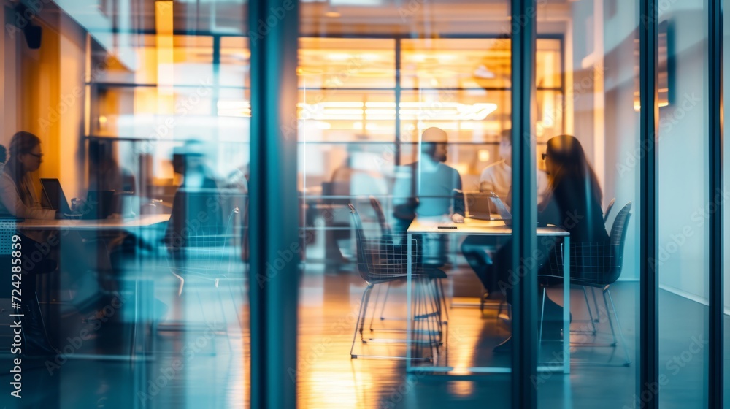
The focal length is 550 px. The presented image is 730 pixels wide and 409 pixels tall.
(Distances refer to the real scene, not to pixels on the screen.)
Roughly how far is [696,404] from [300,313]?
1.74 m

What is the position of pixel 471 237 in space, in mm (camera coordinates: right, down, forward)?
(751, 233, 3867)

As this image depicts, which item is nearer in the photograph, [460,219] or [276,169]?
[276,169]

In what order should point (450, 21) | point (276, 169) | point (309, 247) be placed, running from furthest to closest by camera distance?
point (450, 21) > point (309, 247) > point (276, 169)

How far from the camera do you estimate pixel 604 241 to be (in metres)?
2.38

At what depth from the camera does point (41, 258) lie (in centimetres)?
232

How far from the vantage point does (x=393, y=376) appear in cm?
295

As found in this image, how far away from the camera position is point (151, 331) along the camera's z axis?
2225mm

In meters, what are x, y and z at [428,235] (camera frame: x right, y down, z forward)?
(0.39, 0.19, 3.40)

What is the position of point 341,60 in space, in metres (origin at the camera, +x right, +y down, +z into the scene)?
(-0.19, -1.16, 4.46)

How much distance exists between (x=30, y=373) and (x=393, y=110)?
2790mm

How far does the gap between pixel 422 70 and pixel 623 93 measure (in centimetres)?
255

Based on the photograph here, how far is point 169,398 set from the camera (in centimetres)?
217

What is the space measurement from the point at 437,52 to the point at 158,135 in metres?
3.03

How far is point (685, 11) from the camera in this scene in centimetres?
236

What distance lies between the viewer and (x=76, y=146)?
7.41 ft

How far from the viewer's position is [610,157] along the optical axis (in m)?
2.36

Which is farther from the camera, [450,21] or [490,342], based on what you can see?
[450,21]

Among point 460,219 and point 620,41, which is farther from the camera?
point 460,219

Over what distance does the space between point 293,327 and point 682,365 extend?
1.66m

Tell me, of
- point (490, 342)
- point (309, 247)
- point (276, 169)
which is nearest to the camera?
point (276, 169)

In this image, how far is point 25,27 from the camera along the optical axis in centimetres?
231

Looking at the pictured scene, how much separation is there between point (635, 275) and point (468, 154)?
1.74m
